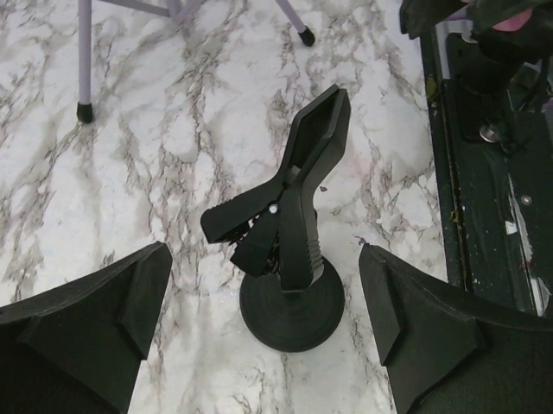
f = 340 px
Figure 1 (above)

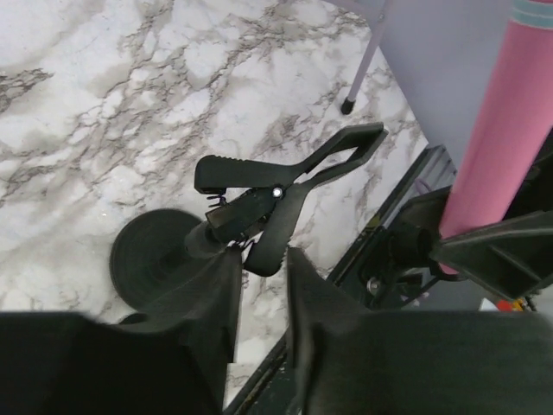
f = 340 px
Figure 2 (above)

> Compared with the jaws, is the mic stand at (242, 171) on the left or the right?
left
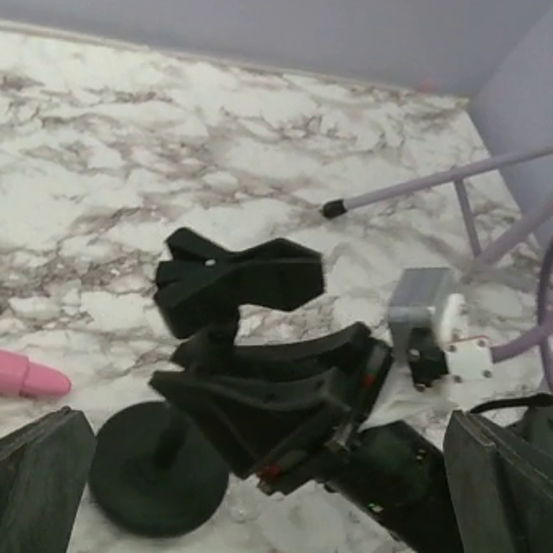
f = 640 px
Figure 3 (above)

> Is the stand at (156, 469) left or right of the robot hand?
left
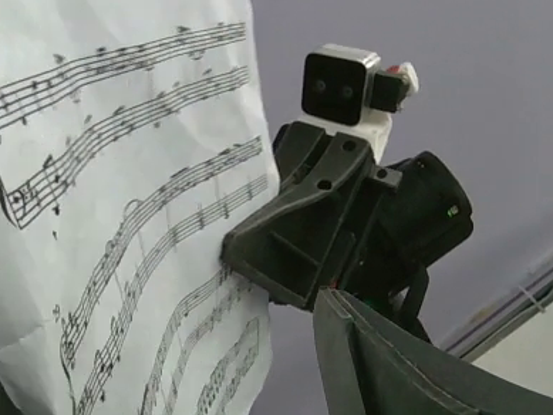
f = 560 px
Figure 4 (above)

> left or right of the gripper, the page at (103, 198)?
left
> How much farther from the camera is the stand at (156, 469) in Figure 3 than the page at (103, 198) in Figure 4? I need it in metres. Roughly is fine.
0.36 meters
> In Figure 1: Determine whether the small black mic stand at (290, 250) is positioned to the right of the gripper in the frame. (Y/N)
Y
